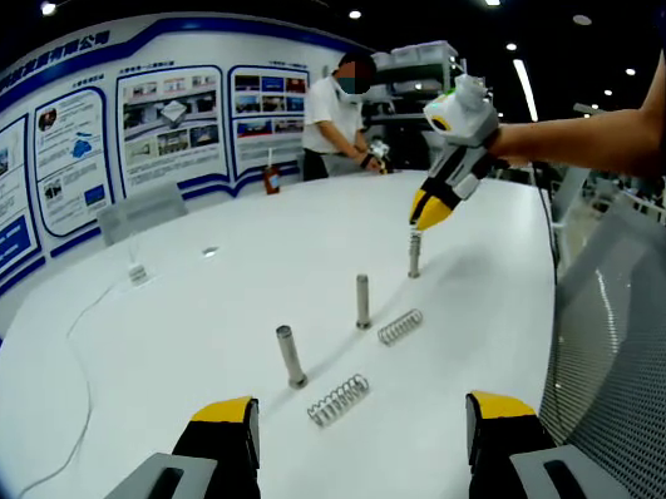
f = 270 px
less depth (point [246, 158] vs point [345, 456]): point [345, 456]
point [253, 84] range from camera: 212 cm
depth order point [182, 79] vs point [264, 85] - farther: point [264, 85]
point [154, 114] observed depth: 157 cm
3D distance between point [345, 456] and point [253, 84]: 274 cm
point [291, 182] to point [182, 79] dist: 161 cm
